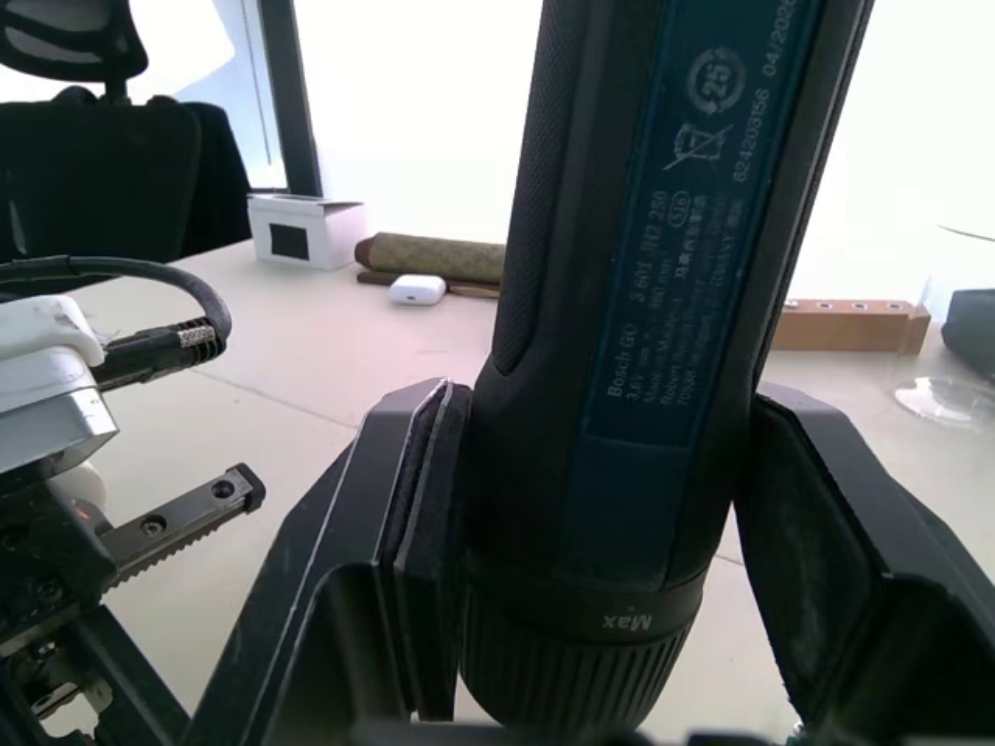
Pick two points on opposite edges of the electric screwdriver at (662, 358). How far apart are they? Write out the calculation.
True span ≈ 3.2 cm
Edges: (496, 328), (758, 376)
Apparent span = √((758 - 496)² + (376 - 328)²) = 266 px
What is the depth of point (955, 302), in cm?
40.7
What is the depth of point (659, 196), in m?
0.062
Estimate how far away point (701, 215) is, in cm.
6.2
